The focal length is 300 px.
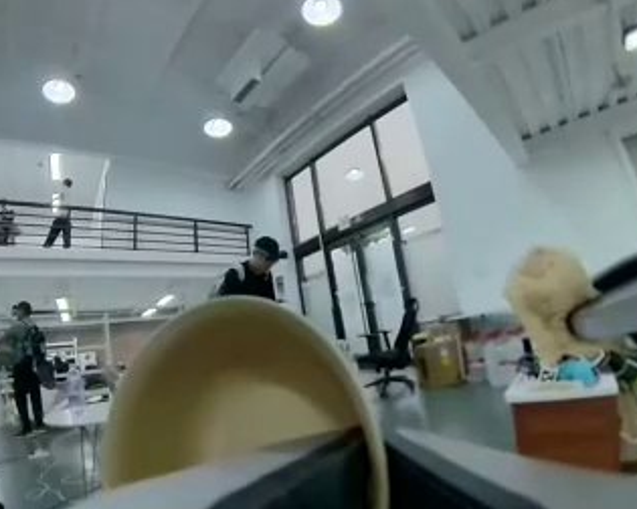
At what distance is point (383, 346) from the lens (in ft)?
13.644

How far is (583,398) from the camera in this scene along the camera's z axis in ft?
2.483

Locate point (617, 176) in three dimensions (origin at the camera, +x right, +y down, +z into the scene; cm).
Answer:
(327.3, -95.6, 243.6)

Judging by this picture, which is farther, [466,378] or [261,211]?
[261,211]

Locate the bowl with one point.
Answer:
(229,386)

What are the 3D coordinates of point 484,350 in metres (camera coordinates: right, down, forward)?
(1.751, 1.017, 2.854)

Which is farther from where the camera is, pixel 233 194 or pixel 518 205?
pixel 233 194

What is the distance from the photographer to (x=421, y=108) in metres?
4.334

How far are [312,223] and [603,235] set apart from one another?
515.0cm

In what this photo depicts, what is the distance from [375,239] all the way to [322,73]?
3232mm

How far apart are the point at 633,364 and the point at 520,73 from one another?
100.44 inches

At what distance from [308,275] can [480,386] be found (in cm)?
430.7

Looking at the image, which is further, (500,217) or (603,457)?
(500,217)

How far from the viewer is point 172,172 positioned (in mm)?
6795

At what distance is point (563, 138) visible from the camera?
9.484 feet

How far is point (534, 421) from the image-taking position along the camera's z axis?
34.42 inches

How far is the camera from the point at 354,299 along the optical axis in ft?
18.040

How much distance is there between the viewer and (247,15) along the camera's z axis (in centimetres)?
414.1
